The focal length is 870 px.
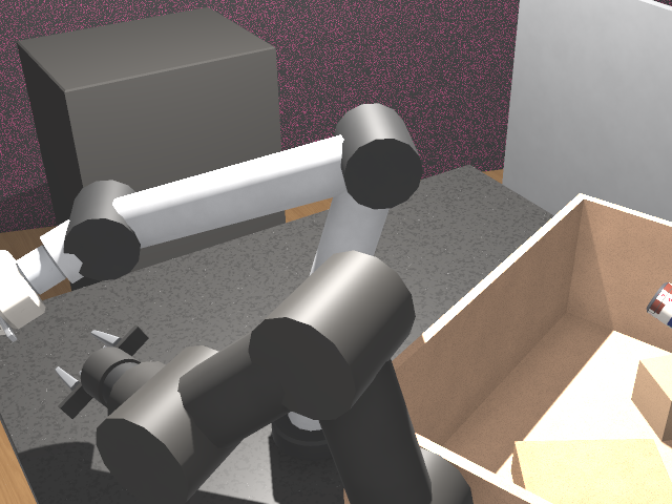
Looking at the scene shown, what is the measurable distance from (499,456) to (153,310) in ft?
2.080

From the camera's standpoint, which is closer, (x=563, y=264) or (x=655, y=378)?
(x=655, y=378)

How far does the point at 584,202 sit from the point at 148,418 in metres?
0.820

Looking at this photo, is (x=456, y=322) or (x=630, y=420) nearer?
(x=456, y=322)

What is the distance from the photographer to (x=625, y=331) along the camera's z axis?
4.565 ft

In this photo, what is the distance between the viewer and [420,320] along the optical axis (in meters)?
1.443

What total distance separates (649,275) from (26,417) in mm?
943

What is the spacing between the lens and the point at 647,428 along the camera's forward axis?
121.5 cm

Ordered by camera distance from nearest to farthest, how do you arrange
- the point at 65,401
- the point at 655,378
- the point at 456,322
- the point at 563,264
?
the point at 65,401 → the point at 456,322 → the point at 655,378 → the point at 563,264

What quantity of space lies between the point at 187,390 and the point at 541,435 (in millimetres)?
611

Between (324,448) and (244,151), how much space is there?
128.5cm

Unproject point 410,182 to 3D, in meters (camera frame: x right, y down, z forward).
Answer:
(0.083, -0.079, 0.980)

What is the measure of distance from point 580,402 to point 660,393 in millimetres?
126

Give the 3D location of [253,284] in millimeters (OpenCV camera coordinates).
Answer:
(-144, 56, 1542)

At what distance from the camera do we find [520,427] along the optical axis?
4.015ft

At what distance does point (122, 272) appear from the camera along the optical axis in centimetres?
108.7

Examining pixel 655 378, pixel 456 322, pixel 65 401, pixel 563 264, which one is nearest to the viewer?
pixel 65 401

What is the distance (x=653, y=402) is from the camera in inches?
47.29

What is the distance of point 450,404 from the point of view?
117.4 centimetres

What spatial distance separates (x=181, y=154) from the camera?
87.64 inches

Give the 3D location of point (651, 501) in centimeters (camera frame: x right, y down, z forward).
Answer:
(37.9, 30.0, 103.5)

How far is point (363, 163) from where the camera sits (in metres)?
0.960
